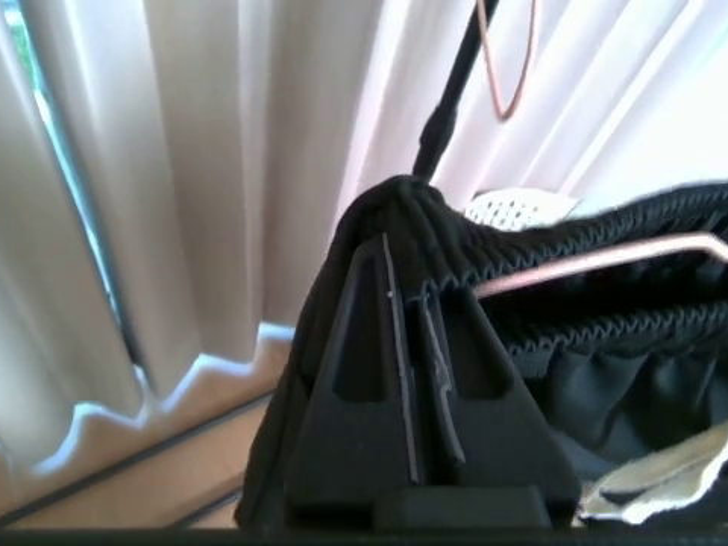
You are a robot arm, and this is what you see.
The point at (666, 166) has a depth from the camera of 1353 mm.
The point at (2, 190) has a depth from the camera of 571 mm.
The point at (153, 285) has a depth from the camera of 819 mm.
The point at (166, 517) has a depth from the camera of 971 mm.
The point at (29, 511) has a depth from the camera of 927 mm.
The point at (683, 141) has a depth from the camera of 1297 mm.
